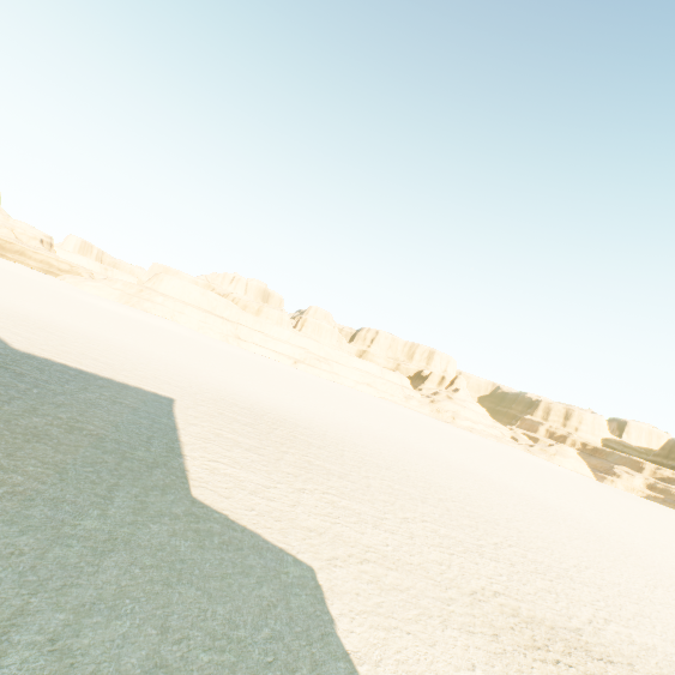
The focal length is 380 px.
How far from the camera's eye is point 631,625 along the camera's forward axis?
10949mm

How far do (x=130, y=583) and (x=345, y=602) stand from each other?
3680 millimetres

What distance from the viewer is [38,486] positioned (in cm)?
678

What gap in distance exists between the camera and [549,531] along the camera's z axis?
1894 centimetres

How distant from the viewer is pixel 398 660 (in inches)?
233

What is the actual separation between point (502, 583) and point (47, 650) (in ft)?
34.4

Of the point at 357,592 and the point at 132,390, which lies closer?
the point at 357,592

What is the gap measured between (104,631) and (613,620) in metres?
12.9

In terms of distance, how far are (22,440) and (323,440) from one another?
13949mm

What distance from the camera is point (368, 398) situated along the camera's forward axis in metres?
77.4

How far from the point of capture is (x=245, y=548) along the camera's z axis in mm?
7350

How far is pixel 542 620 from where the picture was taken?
915 centimetres

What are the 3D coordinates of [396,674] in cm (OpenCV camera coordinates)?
(85, 494, 561)

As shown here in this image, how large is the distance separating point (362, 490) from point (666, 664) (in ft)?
28.2

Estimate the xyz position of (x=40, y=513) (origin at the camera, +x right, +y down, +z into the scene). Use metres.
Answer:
(-4.84, 2.88, 6.07)

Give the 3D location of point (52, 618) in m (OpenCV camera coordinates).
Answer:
(-3.35, 3.29, 4.36)

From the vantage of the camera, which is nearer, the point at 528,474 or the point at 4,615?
the point at 4,615

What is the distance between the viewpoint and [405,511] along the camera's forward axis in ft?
44.4

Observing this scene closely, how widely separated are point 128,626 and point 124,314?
60.6 metres

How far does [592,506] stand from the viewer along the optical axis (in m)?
36.6

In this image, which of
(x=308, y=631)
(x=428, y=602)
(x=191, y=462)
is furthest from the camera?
(x=191, y=462)

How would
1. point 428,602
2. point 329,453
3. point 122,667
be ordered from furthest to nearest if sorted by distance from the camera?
point 329,453
point 428,602
point 122,667

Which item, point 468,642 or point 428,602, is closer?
point 468,642
